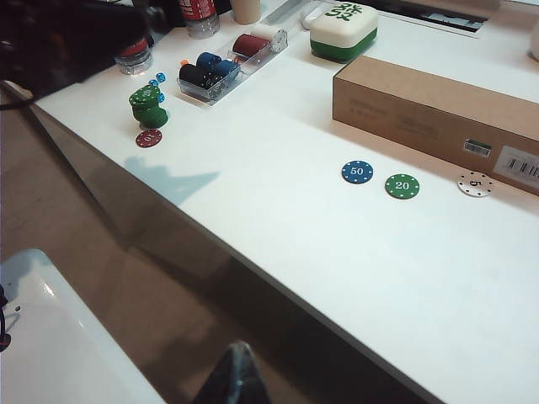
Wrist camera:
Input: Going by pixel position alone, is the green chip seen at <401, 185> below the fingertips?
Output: no
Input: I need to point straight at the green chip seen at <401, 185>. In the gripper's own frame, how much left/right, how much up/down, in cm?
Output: right: 15.2 centimeters and down: 14.0 centimeters
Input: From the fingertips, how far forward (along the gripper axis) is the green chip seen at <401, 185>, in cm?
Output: 33.7 centimeters
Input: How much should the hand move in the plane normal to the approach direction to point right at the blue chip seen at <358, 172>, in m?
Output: right: 0.106 meters and down: 0.136 meters
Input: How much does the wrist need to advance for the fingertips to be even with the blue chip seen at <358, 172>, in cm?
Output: 36.4 centimeters
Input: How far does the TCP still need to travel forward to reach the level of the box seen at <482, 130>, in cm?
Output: 33.7 centimeters
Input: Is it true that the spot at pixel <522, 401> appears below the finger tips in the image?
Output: yes
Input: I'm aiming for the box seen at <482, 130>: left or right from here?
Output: right
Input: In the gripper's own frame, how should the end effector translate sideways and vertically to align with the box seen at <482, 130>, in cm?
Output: right: 22.6 centimeters and down: 7.0 centimeters
